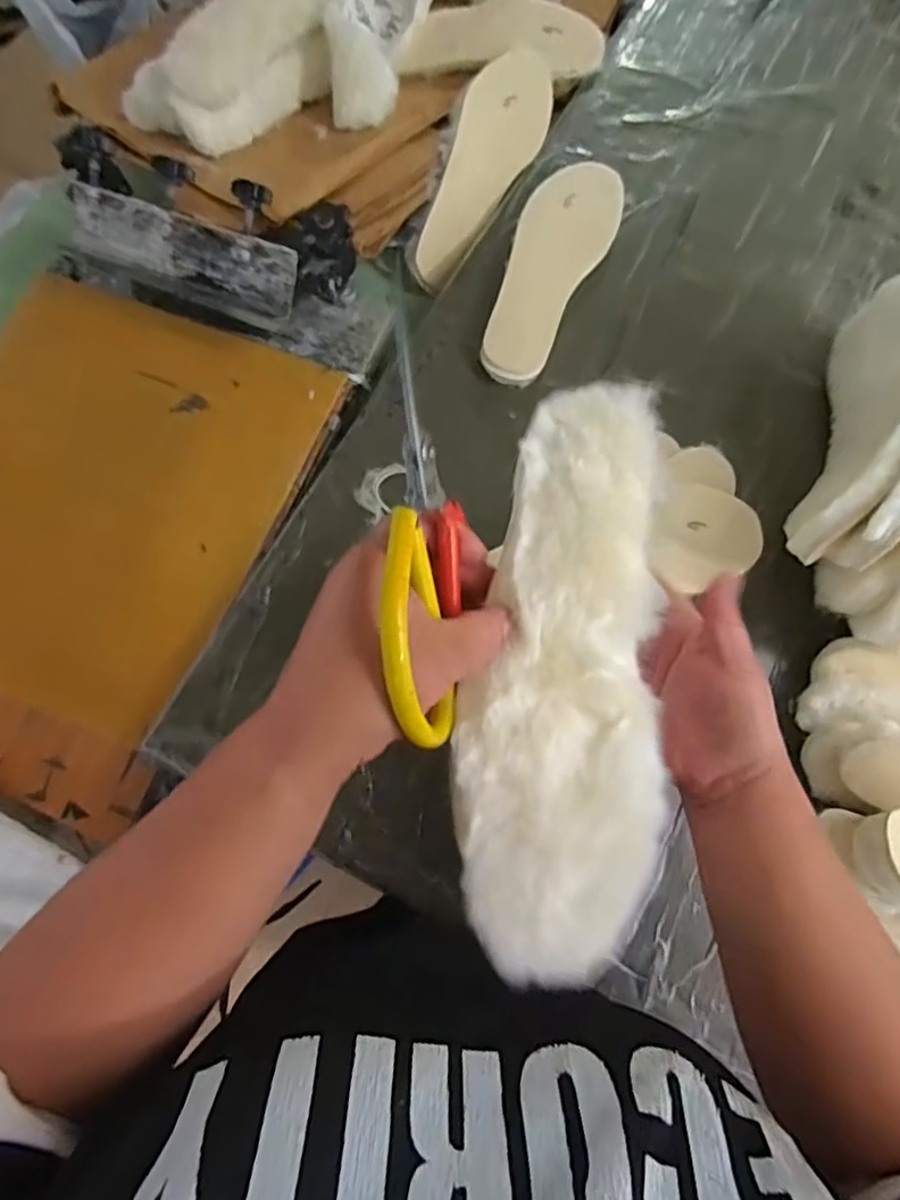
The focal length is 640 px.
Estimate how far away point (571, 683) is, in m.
0.282
